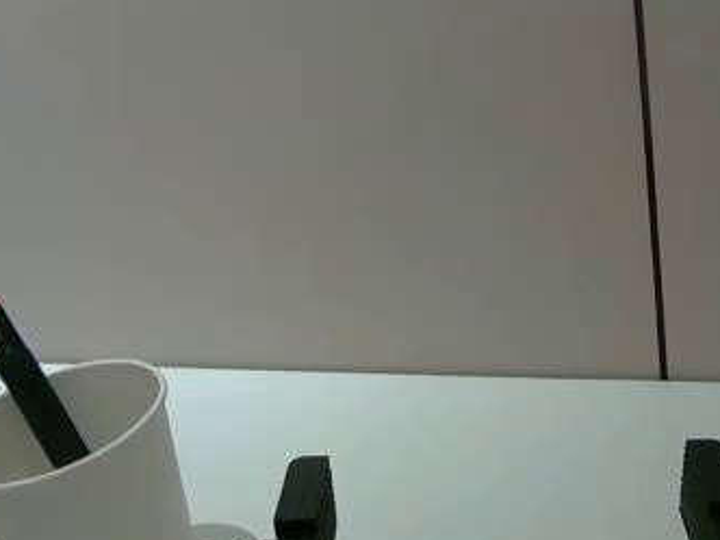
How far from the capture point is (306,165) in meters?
0.518

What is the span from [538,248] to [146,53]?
0.850 ft

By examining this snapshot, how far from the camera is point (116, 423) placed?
41.8cm

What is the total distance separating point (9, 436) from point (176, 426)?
17.2 centimetres

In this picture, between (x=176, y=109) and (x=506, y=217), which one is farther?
(x=176, y=109)

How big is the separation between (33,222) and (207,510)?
0.835 ft

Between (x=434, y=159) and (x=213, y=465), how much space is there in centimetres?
22.0

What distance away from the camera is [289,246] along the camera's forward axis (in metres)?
0.551

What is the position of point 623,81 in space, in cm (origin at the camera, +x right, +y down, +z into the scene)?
(13.5, -9.7, 42.0)

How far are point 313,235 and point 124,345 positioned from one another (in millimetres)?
191

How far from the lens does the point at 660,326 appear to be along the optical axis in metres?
0.478

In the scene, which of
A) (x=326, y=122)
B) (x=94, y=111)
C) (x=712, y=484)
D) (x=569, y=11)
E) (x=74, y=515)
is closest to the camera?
(x=712, y=484)

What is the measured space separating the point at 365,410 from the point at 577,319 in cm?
14.1

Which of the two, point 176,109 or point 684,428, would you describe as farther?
point 176,109

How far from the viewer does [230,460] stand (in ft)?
1.713

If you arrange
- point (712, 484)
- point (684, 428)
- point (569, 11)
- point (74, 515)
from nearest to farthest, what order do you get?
point (712, 484)
point (74, 515)
point (569, 11)
point (684, 428)

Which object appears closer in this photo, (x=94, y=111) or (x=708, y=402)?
(x=708, y=402)

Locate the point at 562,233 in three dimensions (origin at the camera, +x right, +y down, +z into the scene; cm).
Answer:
(11.5, -2.1, 47.4)

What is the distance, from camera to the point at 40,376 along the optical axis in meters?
0.402

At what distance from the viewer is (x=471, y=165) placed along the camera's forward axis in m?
0.476

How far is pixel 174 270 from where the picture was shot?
1.957 ft

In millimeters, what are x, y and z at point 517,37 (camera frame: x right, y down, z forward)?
(81, -120, 431)

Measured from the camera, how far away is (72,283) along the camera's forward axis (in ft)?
2.089
